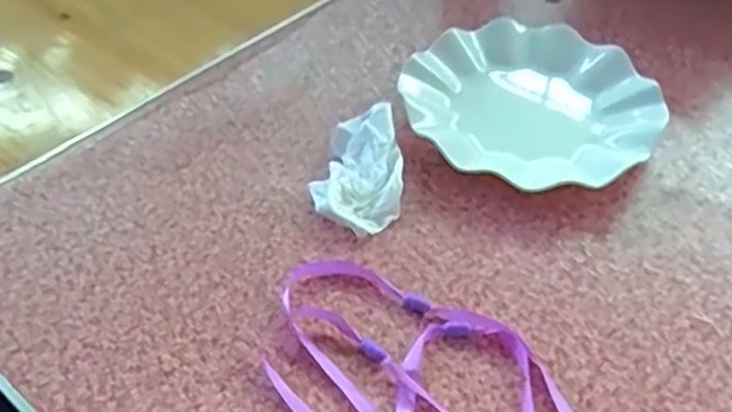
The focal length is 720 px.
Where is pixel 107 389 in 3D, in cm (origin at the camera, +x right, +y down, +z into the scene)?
(-13.9, 9.9, 38.9)

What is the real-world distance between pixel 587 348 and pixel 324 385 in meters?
0.15

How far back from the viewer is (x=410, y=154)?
1.664 feet

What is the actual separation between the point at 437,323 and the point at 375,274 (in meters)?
0.05

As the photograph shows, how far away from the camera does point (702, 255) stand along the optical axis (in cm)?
45.5

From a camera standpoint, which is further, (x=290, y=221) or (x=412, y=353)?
(x=290, y=221)

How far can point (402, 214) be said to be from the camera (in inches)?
18.65

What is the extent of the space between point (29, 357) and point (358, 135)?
0.800 ft

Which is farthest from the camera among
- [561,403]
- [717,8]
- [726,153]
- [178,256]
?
[717,8]

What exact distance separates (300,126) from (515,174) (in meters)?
0.16

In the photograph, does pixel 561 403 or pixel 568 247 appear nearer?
pixel 561 403

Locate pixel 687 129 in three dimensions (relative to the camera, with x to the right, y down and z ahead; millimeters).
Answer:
(241, -57, 537)

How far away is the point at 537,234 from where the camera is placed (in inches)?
18.26

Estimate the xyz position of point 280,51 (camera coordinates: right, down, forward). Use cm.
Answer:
(-6.8, -12.2, 58.9)

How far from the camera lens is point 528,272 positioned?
0.45 metres

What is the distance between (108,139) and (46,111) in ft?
1.86

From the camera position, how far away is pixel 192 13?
77.9 cm

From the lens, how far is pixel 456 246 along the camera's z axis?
1.501 ft

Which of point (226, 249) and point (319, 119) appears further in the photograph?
point (319, 119)

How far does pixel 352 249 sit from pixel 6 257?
0.21m

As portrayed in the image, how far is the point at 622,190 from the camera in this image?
494mm

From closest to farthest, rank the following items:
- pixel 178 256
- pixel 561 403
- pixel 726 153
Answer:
1. pixel 561 403
2. pixel 178 256
3. pixel 726 153

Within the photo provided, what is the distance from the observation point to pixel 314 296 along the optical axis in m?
0.43
